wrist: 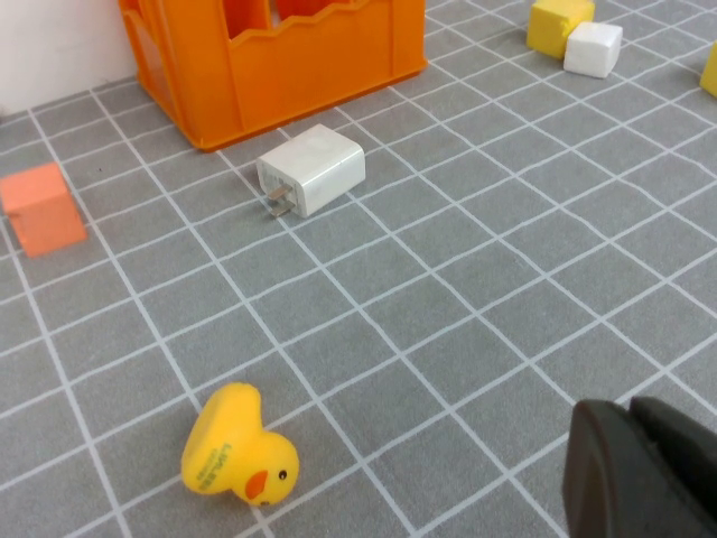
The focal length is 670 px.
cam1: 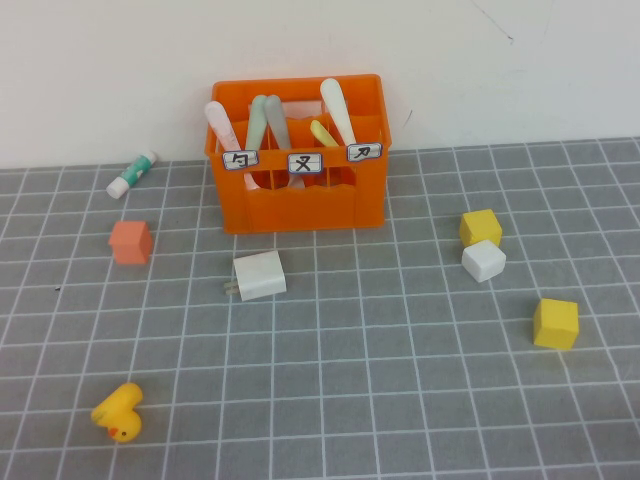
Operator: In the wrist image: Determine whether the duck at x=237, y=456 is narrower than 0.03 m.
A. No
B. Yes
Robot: A
